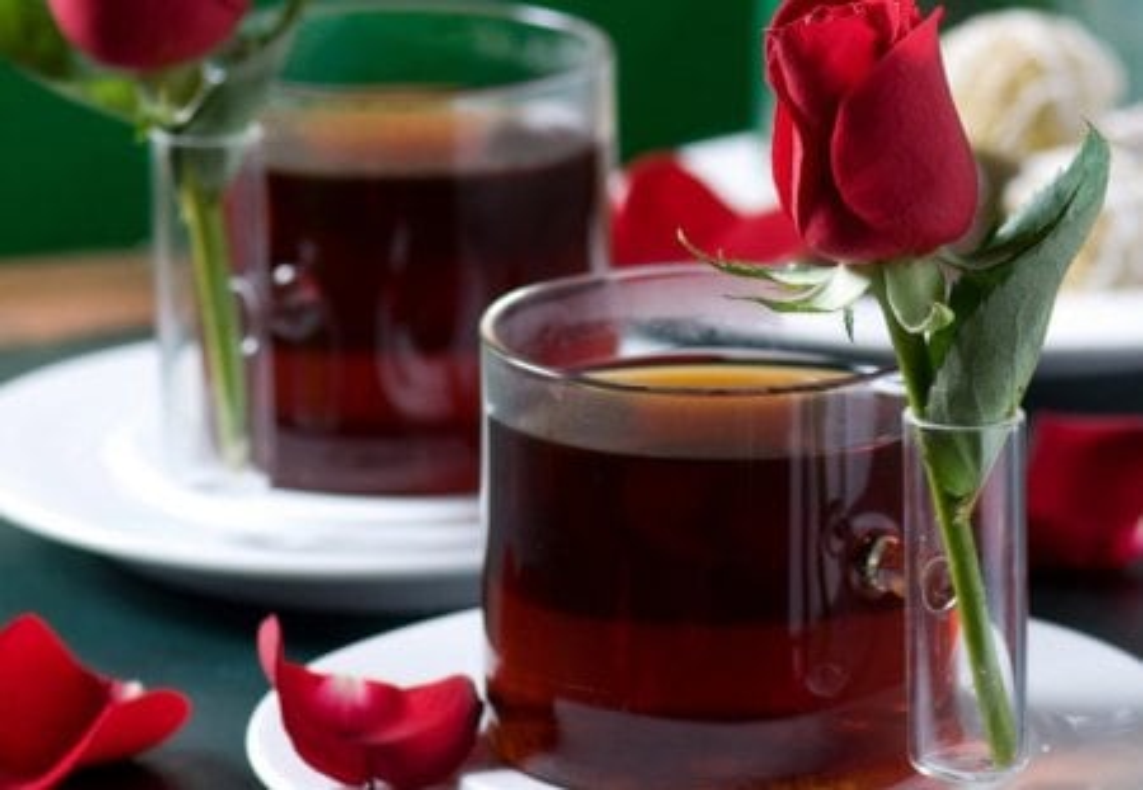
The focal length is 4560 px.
Measured across, the clear glass vase seen at <966, 600> comes to 2.2 centimeters.
The true width of the glass vase tube seen at <209, 306> is 2.5 centimeters.
By real-world size, the winner out of the glass vase tube seen at <209, 306> and the green leaf seen at <1014, 298> is the glass vase tube.
The physical width of the green rose stem seen at <958, 547> comes out to 0.5 centimeters.
In real life, the green rose stem seen at <958, 547> is about 9.4 centimeters long.
From the lens, the rose petal seen at <905, 153> is about 78.5 centimeters away.
